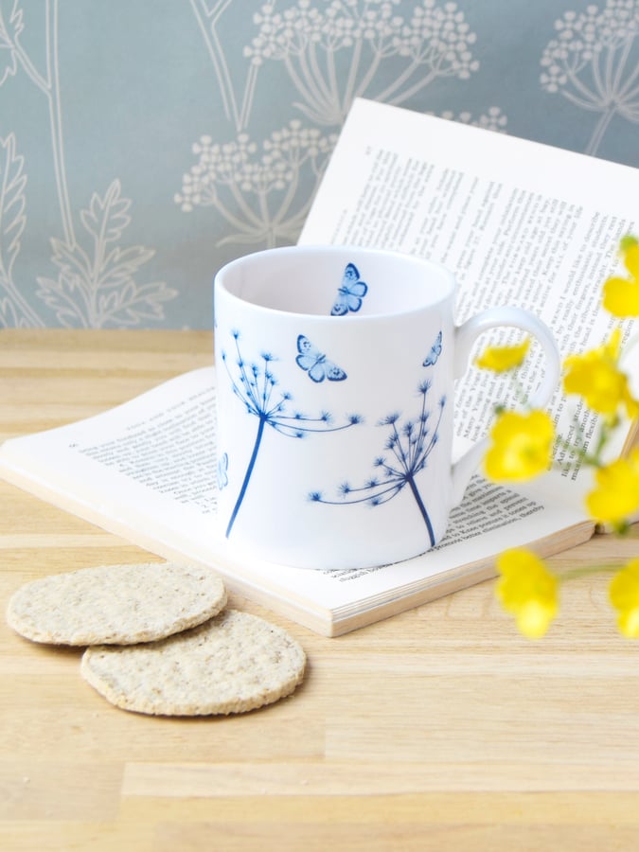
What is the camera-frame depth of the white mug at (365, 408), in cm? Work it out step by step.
Edges: (214, 377), (559, 377)
Actual size across the view ~ 11.0 cm
Apparent size = 559 - 214 = 345 px
Focal length ~ 2440 px
Depth = focal length * actual size / apparent size = 2440 * 11.0 / 345 = 77.8 cm
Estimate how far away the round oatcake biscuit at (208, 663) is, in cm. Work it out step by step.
Edges: (102, 697), (300, 645)
Actual size across the view ~ 6.2 cm
Apparent size = sqrt((300 - 102)**2 + (697 - 645)**2) = 205 px
Depth = focal length * actual size / apparent size = 2440 * 6.2 / 205 = 73.8 cm
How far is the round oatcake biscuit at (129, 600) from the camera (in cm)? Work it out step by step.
Edges: (5, 612), (228, 598)
Actual size across the view ~ 6.9 cm
Apparent size = sqrt((228 - 5)**2 + (612 - 598)**2) = 223 px
Depth = focal length * actual size / apparent size = 2440 * 6.9 / 223 = 75.5 cm
